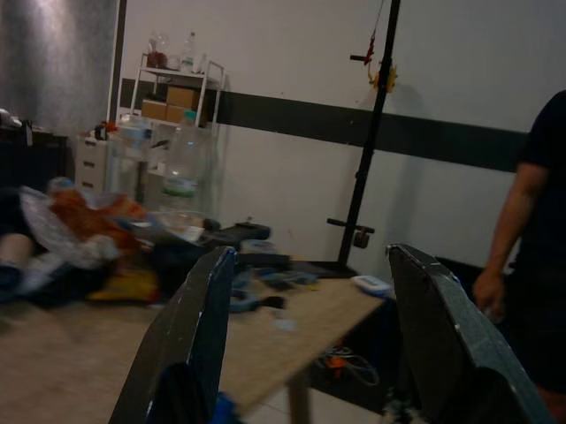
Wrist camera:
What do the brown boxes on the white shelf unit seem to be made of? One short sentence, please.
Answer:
They seem to be made of cardboard.
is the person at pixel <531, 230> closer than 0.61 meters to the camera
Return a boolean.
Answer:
false
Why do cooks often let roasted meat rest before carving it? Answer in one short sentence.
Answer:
Resting helps the meat keep more of its juices when it is cut.
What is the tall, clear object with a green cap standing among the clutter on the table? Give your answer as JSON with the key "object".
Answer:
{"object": "plastic bottle"}
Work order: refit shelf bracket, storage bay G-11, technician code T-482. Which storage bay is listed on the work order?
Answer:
Bay G-11
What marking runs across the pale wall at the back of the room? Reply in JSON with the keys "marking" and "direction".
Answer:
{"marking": "wide dark stripe", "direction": "horizontal"}
